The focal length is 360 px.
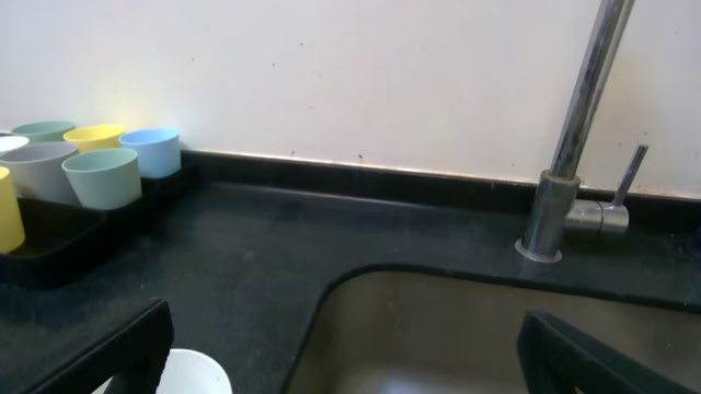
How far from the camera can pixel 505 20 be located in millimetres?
393

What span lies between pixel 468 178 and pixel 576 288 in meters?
0.178

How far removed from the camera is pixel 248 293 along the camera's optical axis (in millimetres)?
338

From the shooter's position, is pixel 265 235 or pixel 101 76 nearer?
pixel 265 235

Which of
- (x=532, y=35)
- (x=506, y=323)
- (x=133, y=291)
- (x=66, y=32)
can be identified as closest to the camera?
(x=133, y=291)

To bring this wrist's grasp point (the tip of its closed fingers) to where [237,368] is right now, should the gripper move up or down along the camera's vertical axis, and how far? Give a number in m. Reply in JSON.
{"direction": "down", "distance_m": 0.095}

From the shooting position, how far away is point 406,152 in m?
0.479

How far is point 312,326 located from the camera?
0.998 ft

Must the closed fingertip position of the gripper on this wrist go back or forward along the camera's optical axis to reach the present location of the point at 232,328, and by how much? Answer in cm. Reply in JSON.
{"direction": "forward", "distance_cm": 20.1}

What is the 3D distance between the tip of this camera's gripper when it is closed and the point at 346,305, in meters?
0.269

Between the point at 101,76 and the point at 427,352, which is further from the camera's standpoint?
the point at 101,76

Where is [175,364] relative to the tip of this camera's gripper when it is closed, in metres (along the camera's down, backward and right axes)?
(0.051, -0.076, -0.086)

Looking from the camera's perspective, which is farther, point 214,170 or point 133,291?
point 214,170

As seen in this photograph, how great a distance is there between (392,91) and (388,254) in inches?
8.03

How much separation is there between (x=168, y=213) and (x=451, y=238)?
0.360 meters

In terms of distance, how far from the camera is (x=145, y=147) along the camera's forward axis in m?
0.458

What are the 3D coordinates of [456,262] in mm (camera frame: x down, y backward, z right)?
(66, -382, 114)

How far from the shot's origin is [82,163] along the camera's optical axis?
1.349ft

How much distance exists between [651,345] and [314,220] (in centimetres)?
37.5

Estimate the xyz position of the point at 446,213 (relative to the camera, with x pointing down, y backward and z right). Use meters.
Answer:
(0.018, -0.469, 0.128)

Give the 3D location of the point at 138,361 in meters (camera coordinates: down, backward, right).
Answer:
(0.037, -0.082, -0.049)

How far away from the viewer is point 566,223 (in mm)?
363

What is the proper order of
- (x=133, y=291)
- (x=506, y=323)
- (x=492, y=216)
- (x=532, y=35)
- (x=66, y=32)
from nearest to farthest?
(x=133, y=291) → (x=506, y=323) → (x=532, y=35) → (x=492, y=216) → (x=66, y=32)

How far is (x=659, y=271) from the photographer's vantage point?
1.218 feet

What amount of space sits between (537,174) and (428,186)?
137mm

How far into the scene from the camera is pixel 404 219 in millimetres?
458

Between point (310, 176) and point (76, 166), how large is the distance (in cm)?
27.6
